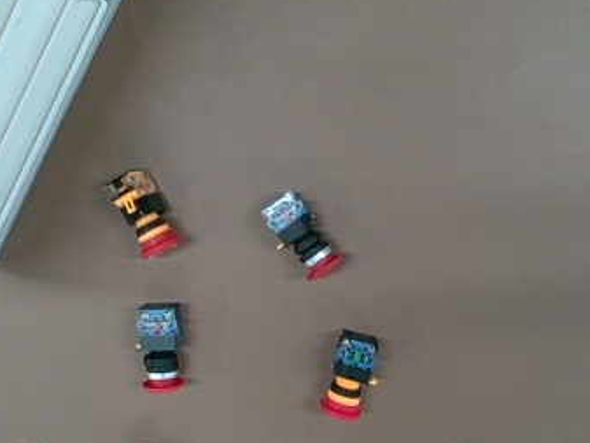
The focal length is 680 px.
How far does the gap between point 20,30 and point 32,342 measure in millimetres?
308

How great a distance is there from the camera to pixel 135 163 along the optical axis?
61.7cm

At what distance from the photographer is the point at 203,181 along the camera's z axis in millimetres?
617

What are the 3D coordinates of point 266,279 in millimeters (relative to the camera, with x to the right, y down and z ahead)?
(-26, 54, 626)

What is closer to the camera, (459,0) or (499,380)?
(459,0)

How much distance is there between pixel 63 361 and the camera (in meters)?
0.64

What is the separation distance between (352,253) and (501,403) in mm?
201

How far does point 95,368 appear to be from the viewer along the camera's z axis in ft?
2.10

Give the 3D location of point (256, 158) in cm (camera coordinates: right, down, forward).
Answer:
(-3.5, -5.6, 61.3)

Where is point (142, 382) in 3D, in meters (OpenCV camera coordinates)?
(-0.145, 0.153, 0.641)

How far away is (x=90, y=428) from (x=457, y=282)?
37.6cm

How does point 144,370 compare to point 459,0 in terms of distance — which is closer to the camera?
point 459,0

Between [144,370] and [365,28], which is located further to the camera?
[144,370]

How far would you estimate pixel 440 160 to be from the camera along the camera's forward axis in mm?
610

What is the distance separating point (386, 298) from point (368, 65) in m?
0.21

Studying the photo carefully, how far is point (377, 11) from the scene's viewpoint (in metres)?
0.60

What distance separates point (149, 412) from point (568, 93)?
0.48 metres

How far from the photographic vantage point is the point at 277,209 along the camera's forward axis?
59.2 centimetres

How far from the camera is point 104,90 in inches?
24.02

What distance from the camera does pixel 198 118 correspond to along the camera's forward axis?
611 millimetres

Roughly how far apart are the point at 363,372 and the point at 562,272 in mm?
204
